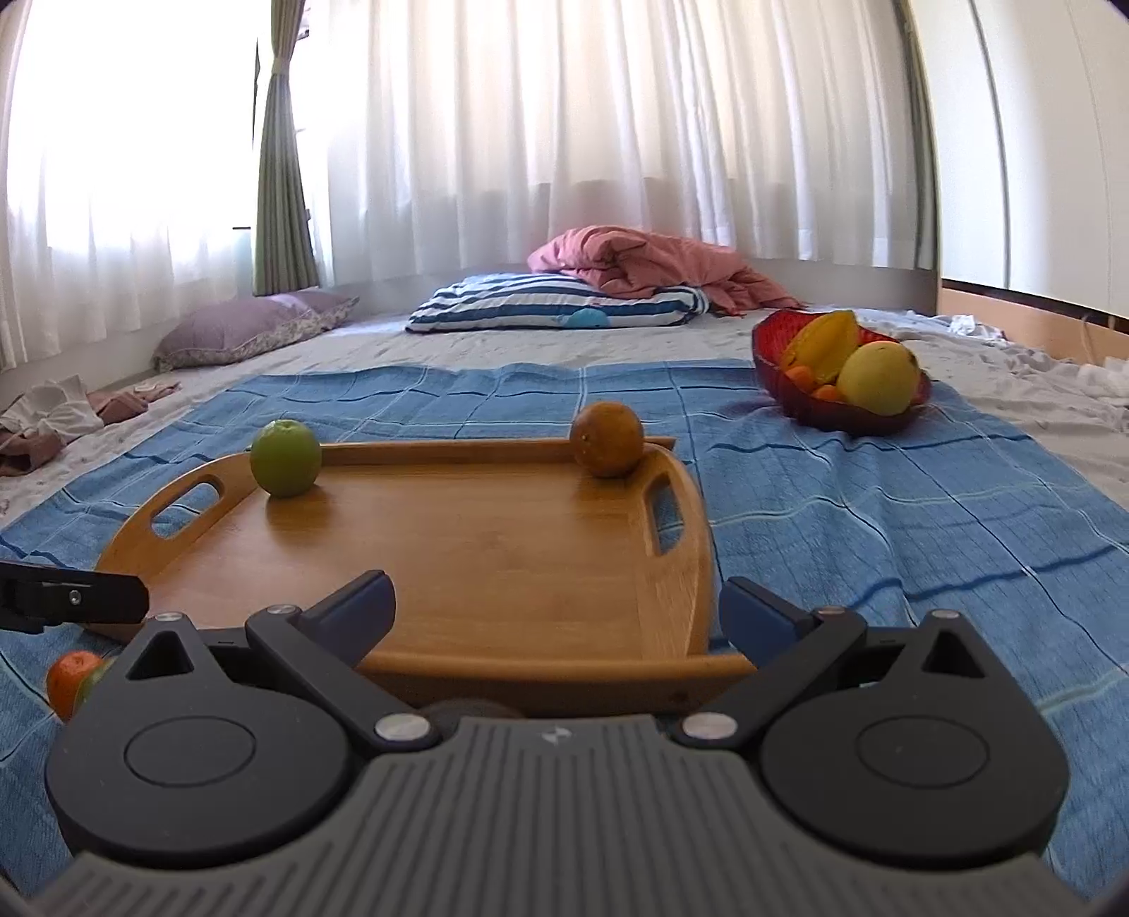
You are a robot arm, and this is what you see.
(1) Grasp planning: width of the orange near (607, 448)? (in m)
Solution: roughly 0.052 metres
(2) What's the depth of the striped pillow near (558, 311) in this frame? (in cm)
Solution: roughly 115.3 centimetres
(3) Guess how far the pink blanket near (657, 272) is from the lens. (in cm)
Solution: roughly 114.2 centimetres
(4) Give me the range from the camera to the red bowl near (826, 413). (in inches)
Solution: roughly 18.2 inches
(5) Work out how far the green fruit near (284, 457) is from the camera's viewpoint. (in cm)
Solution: roughly 35.1 centimetres
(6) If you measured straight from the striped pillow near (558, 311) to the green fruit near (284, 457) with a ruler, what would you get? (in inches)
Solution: roughly 34.8 inches
